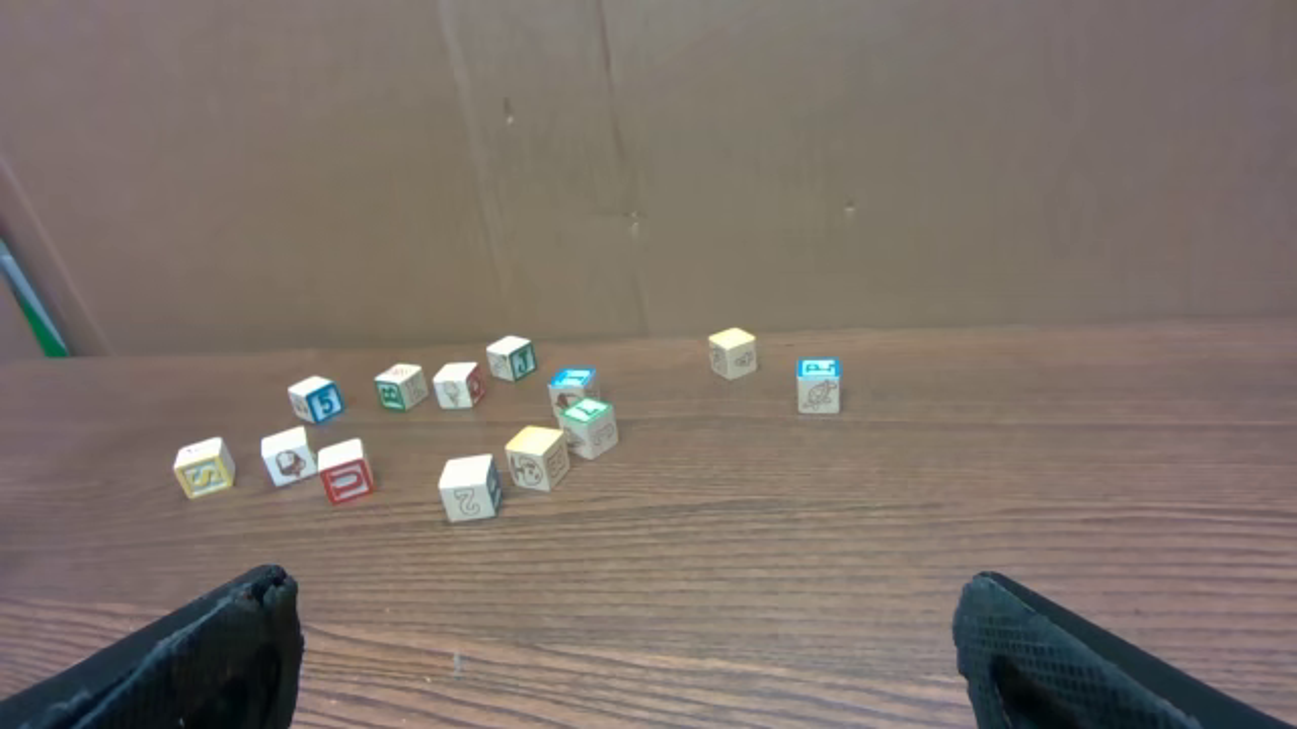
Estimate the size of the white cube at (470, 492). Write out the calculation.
Real span ≈ 3.9 cm
Opposite edges: (465, 459), (475, 519)
Span in the image = √((475 − 465)² + (519 − 459)²) = 61 px
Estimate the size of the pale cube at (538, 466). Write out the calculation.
Real span ≈ 4.1 cm
Opposite edges: (538, 428), (538, 489)
Span in the image = 489 − 428 = 61 px
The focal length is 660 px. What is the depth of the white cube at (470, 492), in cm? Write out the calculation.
Distance = focal length × real span ÷ span in the image = 660 × 3.9 ÷ 61 = 42.2 cm
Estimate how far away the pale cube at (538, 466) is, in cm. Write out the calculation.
Distance = focal length × real span ÷ span in the image = 660 × 4.1 ÷ 61 = 44.4 cm
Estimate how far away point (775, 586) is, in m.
0.342
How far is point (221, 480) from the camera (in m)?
0.496
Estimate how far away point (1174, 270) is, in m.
0.534
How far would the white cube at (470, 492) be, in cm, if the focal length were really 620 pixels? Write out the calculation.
Distance = focal length × real span ÷ span in the image = 620 × 3.9 ÷ 61 = 39.6 cm
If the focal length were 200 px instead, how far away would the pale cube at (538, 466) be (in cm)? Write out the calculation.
Distance = focal length × real span ÷ span in the image = 200 × 4.1 ÷ 61 = 13.4 cm
